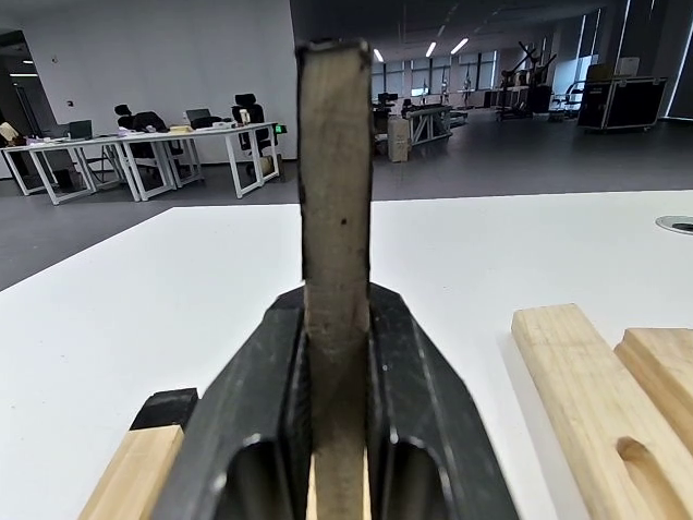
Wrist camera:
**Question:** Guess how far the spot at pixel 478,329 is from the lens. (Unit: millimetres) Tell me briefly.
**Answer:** Estimated at 235 millimeters.

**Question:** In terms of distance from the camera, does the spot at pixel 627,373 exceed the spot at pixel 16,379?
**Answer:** No

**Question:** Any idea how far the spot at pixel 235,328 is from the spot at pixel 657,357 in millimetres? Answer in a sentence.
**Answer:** My estimate is 263 millimeters.

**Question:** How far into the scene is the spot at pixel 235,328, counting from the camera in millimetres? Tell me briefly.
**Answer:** Roughly 266 millimeters from the viewpoint.

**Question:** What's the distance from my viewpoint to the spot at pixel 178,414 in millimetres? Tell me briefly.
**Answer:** 171 millimeters.

